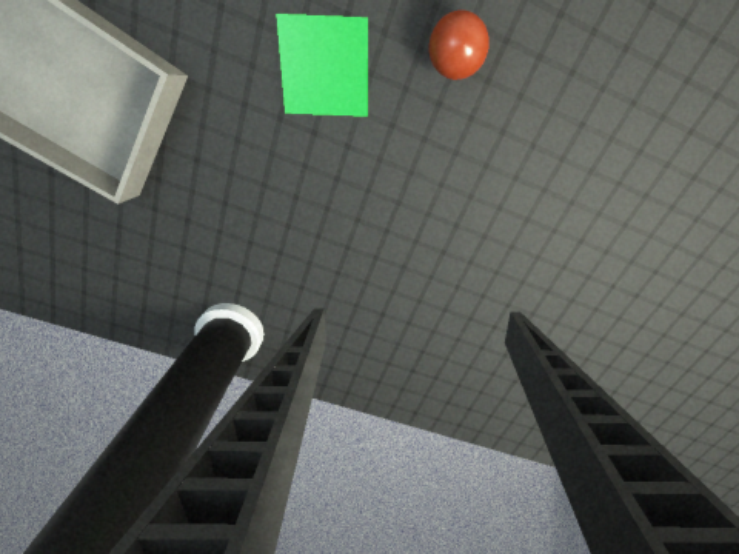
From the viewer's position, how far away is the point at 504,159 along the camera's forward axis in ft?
1.381

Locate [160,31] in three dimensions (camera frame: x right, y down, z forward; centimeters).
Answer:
(-20.7, -24.8, 39.2)

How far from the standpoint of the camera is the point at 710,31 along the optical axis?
351 millimetres

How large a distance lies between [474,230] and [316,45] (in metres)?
0.269

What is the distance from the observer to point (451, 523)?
6.413 feet

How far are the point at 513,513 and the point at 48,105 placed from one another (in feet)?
7.597

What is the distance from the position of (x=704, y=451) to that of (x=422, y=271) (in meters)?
0.615

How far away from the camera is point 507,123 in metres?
0.404

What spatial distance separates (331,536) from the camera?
205.1 centimetres

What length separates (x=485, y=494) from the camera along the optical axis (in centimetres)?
183.4

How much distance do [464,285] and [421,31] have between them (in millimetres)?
298

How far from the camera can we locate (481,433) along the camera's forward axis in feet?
2.032

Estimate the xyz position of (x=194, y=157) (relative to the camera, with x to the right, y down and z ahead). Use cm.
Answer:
(-19.8, -13.8, 44.6)

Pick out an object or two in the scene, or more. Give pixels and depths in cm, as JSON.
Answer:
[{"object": "ball", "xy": [459, 45], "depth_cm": 32.8}, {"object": "tray", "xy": [46, 83], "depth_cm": 42.0}, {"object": "tile", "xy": [324, 63], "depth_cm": 39.0}]

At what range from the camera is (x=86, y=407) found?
169.7cm
